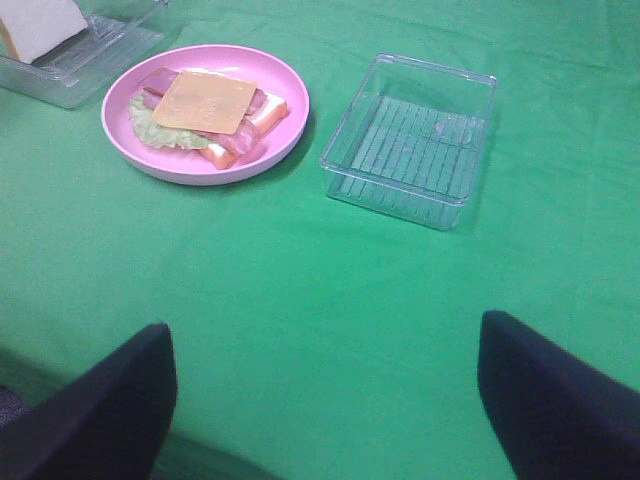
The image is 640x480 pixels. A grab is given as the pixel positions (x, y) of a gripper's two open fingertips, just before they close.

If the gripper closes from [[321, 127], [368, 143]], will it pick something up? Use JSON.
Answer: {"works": true}

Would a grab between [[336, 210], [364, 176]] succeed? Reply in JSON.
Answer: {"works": true}

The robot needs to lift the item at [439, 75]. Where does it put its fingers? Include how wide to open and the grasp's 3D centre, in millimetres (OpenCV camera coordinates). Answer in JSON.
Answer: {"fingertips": [[329, 127], [363, 139]], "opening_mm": 39, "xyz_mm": [28, -91, 516]}

